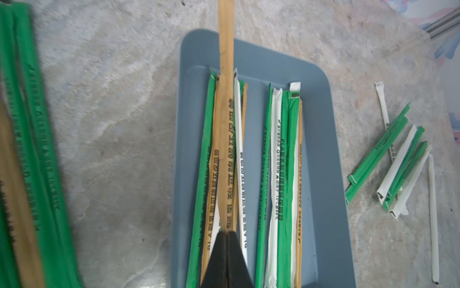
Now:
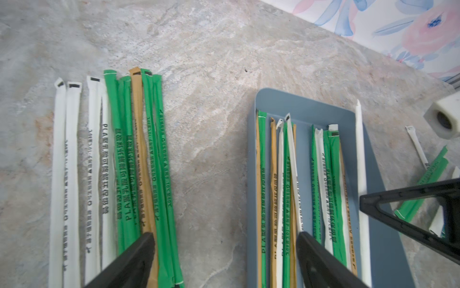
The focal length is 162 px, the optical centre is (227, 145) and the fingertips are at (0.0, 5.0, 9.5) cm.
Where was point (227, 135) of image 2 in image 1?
[152, 102]
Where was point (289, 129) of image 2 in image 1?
[236, 89]
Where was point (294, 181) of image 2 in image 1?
[238, 158]
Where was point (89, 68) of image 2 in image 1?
out of view
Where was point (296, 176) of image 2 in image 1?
[240, 151]
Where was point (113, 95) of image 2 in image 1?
out of view
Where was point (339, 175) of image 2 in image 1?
[295, 145]
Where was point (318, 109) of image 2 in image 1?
[278, 63]
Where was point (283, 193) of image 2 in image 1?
[225, 173]
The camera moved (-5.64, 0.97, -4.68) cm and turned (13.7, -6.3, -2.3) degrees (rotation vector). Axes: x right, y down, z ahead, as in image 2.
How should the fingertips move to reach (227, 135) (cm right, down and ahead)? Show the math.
Match in image 1: (152, 102)
Lens distortion: small
With the camera's turn undone = (152, 102) rotated by (-13.7, 6.3, 2.3) degrees = (176, 140)
Shift in x = 176 - 227 = -51 px
Pixels from centre = 176 - 227 = -51 px
Depth = (focal length × move right - pixels from centre × move ahead) / shift = (162 × (-5.64) - (-51) × (-4.68)) / (-51) = (-913.68 - 238.68) / (-51) = -1152.36 / (-51) = 22.6 cm
Right of the camera = (x - centre x) × depth / focal length = (227 - 227) × 22.6 / 162 = 0.0 cm
Down from the camera = (y - centre y) × depth / focal length = (135 - 145) × 22.6 / 162 = -1.4 cm
From the fingertips = (right, down, depth) - fingertips = (0.0, -1.4, 22.6) - (0.0, 5.0, 9.5) = (0.0, -6.4, 13.1) cm
If I closed now, would that point be between the fingertips? no
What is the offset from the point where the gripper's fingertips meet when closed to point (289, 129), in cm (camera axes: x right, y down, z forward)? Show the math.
Match in image 1: (236, 89)
Lens distortion: small
With the camera's turn undone = (236, 89) rotated by (-13.7, 6.3, 2.3) degrees = (255, 130)
Shift in x = 255 - 289 = -34 px
Pixels from centre = 255 - 227 = 28 px
Depth = (focal length × move right - pixels from centre × move ahead) / shift = (162 × (-5.64) - 28 × (-4.68)) / (-34) = (-913.68 - (-131.04)) / (-34) = -782.64 / (-34) = 23.0 cm
Right of the camera ≈ 8.9 cm
Down from the camera ≈ -2.1 cm
From the fingertips = (right, down, depth) - fingertips = (8.9, -2.1, 23.0) - (0.0, 5.0, 9.5) = (8.9, -7.1, 13.5) cm
If I closed now, would that point be between the fingertips? no
